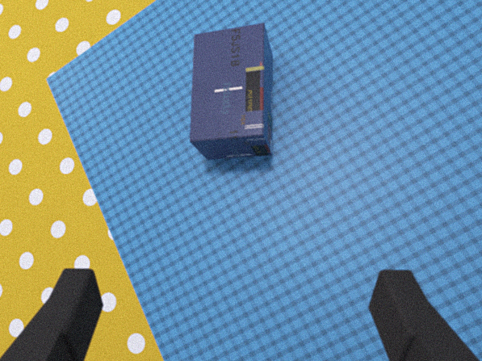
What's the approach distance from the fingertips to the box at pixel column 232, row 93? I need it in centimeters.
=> roughly 19.3 centimeters
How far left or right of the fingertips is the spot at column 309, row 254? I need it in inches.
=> 2.3 inches right
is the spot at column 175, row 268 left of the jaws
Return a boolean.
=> true
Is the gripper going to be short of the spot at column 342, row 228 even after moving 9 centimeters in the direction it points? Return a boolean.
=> true
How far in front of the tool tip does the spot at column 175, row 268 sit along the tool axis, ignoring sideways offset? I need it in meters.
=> roughly 0.146 meters
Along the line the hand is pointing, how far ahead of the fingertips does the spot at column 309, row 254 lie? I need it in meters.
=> roughly 0.134 meters
